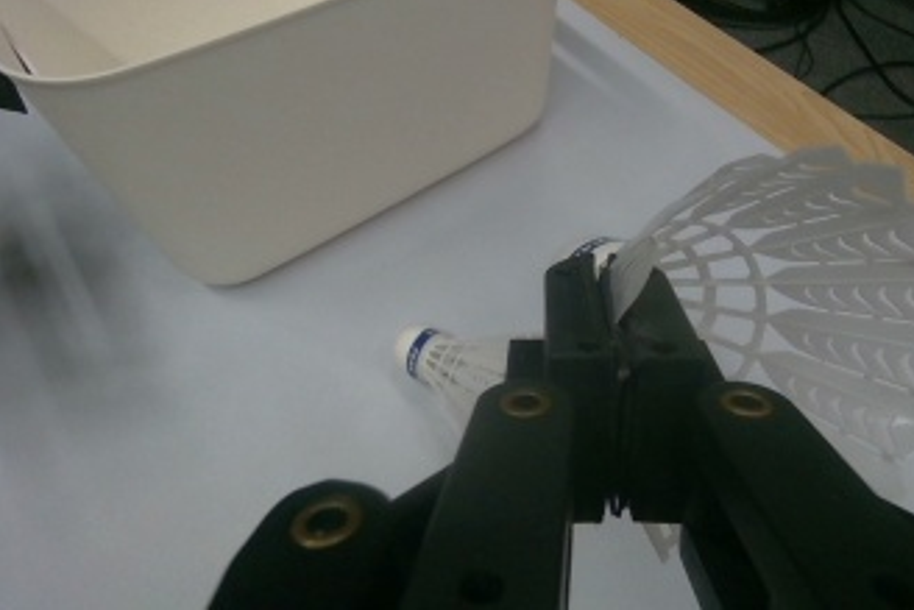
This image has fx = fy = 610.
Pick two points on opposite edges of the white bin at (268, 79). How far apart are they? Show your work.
Actual size ≈ 24.7 cm
Edges: (40, 112), (539, 112)
Size in pixels = 539 − 40 = 499 px
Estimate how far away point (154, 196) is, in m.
0.252
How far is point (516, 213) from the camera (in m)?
0.365
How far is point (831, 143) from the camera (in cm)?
44.0
